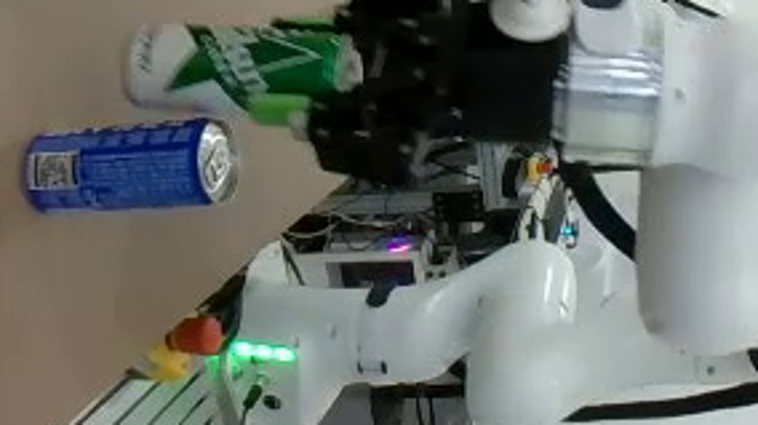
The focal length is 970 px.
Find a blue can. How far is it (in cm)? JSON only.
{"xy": [172, 164], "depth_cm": 54.1}
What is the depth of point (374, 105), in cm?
52.3
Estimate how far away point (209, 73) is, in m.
0.539
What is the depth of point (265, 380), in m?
1.089
